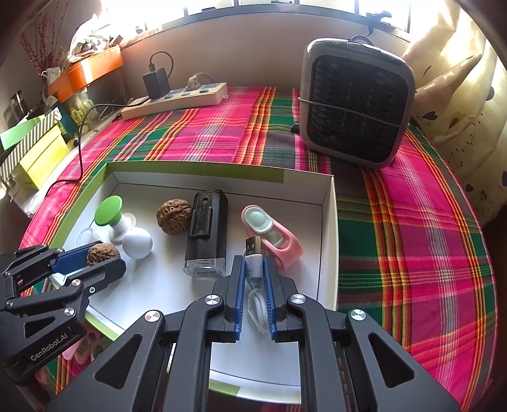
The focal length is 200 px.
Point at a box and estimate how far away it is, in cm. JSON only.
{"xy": [257, 368], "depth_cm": 9.3}
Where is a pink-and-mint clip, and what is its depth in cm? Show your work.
Pixel: (279, 241)
Edges: (245, 207), (295, 261)
Span in pixels = √((295 - 245)² + (261 - 207)²) = 74 px
Physical span ≈ 5.0 cm
Depth = focal length × physical span / span in pixels = 200 × 5.0 / 74 = 13.5 cm
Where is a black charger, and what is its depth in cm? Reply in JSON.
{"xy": [155, 80], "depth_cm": 30.4}
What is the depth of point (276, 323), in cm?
6.8
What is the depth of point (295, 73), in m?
0.37
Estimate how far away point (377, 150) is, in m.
0.16
